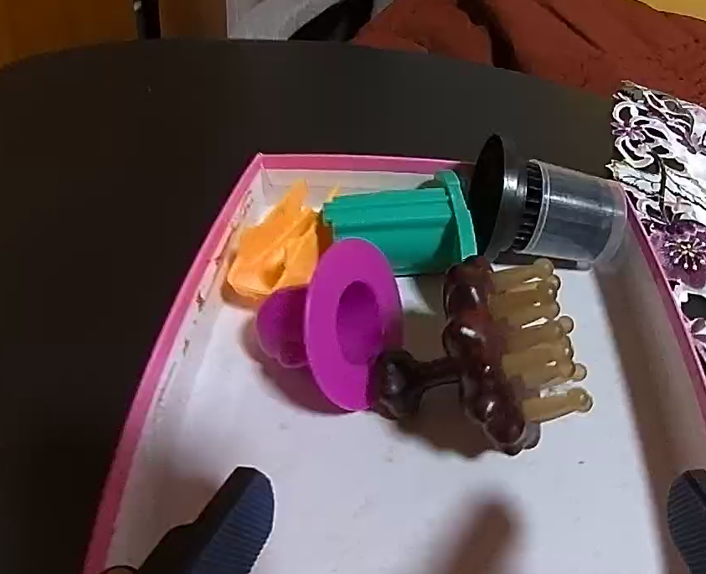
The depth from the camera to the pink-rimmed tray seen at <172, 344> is 18 cm.
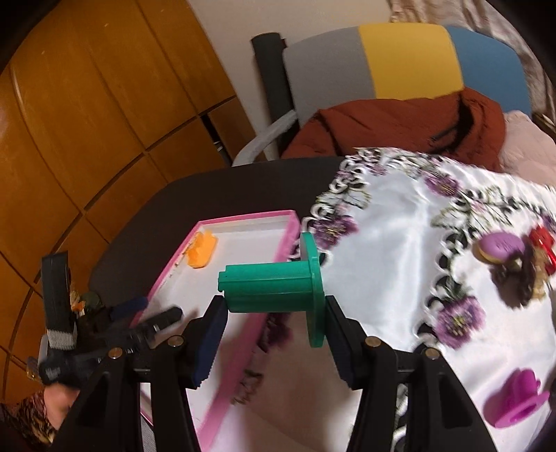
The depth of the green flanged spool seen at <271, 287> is 11 cm.
